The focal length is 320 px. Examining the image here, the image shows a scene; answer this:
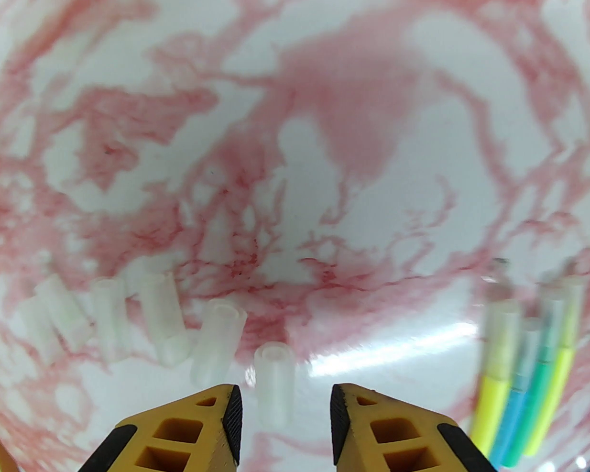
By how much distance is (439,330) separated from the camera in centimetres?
12.2

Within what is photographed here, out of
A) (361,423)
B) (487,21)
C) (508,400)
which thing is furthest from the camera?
(508,400)

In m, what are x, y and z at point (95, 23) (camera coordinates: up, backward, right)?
(0.099, -0.099, -0.091)

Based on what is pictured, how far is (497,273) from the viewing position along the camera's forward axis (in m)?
0.116

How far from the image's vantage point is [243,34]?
102 mm

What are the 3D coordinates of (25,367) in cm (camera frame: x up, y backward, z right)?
(-8.8, -14.0, -17.9)

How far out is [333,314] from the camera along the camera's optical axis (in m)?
0.121

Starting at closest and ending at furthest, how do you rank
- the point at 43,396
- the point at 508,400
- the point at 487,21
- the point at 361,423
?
1. the point at 361,423
2. the point at 487,21
3. the point at 508,400
4. the point at 43,396

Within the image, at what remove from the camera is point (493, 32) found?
9.5cm

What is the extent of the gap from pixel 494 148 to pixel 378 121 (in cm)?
5.0

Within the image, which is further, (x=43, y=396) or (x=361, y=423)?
(x=43, y=396)

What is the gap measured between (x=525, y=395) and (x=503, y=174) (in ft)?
0.362

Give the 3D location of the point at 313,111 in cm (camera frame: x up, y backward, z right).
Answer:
(4.3, -10.7, 0.7)

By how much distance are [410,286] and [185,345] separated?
0.312ft

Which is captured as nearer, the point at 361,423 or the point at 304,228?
the point at 361,423

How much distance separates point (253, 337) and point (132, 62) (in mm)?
123

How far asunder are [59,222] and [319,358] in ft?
0.430

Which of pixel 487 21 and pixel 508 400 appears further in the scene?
pixel 508 400

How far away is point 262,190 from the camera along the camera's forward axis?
11.3 cm

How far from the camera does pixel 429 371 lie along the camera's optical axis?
0.413 feet

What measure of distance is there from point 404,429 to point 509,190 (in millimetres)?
99

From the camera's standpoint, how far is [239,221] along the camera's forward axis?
11.6 cm

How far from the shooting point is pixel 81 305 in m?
0.126
